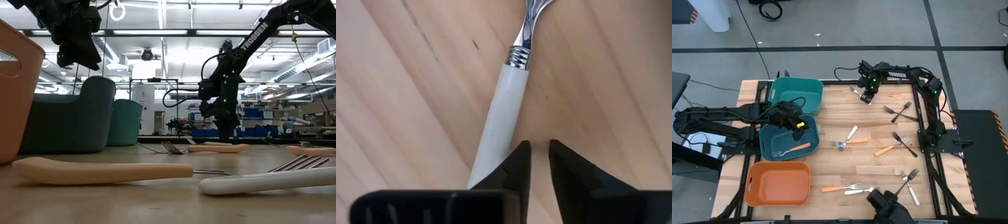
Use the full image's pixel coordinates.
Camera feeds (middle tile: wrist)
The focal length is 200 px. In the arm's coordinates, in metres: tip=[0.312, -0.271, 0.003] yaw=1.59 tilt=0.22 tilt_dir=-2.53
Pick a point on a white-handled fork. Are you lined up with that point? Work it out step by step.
White-handled fork: at (506, 106)
Going straight down, the gripper lands at: (542, 145)
Error right in the picture ≈ -0.019 m
Error up in the picture ≈ 0.022 m
Picture right, in the arm's axes = (cos(yaw), sin(yaw)) = (cos(1.59), sin(1.59)) = (-0.019, 1.000)
Picture up, in the arm's axes = (-sin(yaw), cos(yaw)) = (-1.000, -0.019)
Move = error right * picture right + error up * picture up = -0.019 * (-0.019, 1.000) + 0.022 * (-1.000, -0.019) = (-0.022, -0.019) m
Target = tip + move = (0.312, -0.271) + (-0.022, -0.019) = (0.290, -0.290) m
Length of the move = sqrt((-0.022)^2 + (-0.019)^2) = 0.029 m
Lined up (within 0.02 m)? 0.029 >= 0.02, so no
